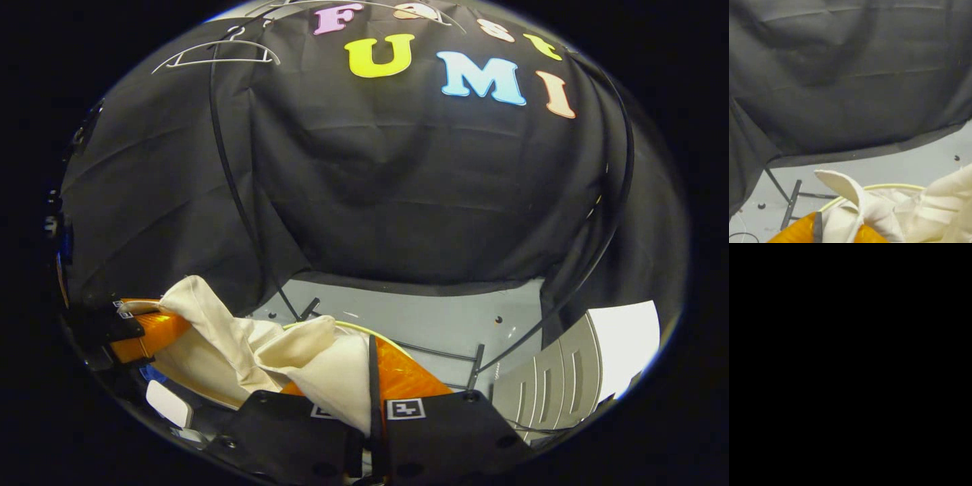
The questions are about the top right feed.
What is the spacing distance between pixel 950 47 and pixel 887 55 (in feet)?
1.131

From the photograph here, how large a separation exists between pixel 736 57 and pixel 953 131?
127.4 centimetres

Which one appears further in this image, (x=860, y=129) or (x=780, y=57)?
(x=860, y=129)

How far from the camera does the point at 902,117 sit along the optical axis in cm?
102.9

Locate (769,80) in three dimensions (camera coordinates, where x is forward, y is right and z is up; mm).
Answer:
(816, -361, 213)

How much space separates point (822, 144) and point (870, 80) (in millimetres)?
491

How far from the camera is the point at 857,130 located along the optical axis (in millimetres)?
1049

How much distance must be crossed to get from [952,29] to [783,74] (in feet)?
2.778

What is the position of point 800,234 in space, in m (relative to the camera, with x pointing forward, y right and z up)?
(0.103, -0.029, -0.083)

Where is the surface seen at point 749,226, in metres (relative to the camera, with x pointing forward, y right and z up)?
(0.832, -0.528, -0.666)

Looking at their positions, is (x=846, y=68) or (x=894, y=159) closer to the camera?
(x=846, y=68)

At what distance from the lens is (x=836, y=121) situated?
1001 millimetres

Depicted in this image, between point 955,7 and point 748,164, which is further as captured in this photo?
point 748,164

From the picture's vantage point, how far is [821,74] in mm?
829

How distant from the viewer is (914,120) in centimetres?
105.6

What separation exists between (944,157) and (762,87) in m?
1.039

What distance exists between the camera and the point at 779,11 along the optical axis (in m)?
0.642

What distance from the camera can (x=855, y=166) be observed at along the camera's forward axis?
1.048 meters

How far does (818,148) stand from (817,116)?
25.4 centimetres

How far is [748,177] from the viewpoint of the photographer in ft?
3.275

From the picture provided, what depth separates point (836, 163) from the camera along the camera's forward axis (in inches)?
42.42
